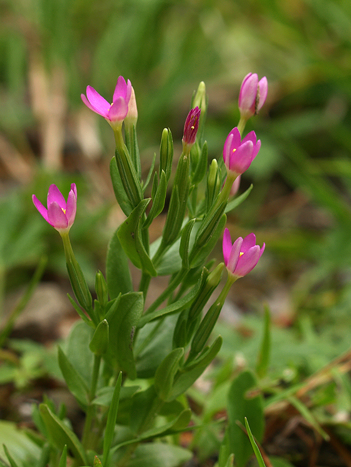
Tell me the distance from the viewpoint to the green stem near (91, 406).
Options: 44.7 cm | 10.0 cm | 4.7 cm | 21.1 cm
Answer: 10.0 cm
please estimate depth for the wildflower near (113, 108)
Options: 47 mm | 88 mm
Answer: 88 mm
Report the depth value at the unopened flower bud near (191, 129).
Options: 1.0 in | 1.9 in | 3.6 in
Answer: 3.6 in
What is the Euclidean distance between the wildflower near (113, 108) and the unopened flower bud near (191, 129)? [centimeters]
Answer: 1.1 cm
